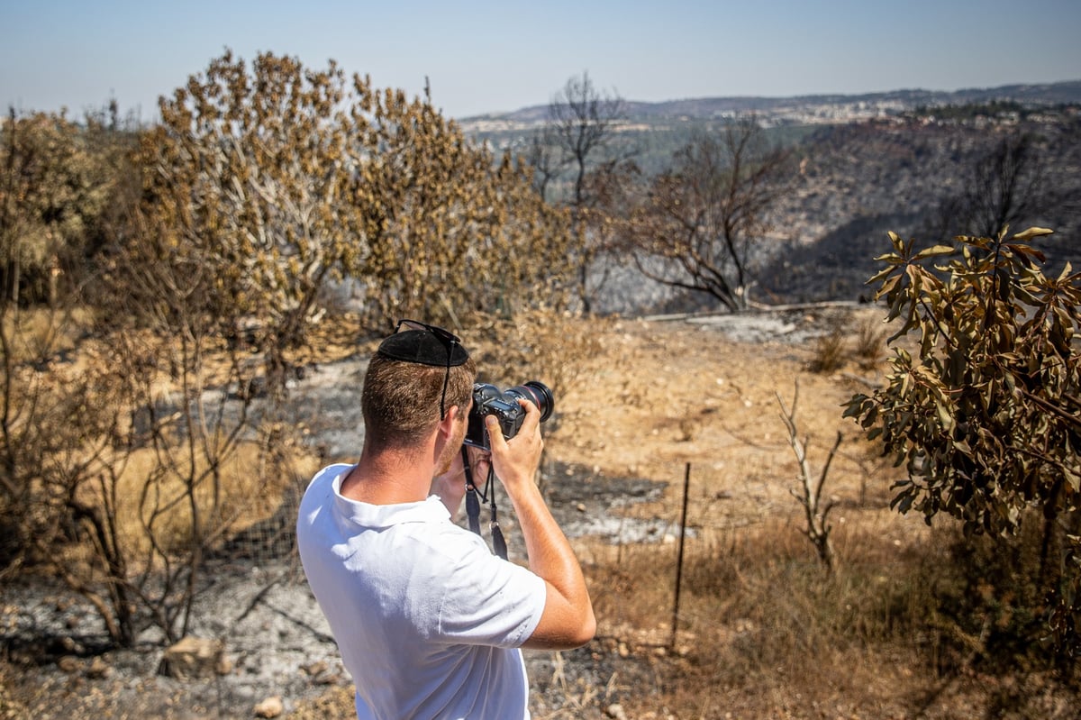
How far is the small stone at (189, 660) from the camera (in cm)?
437.9
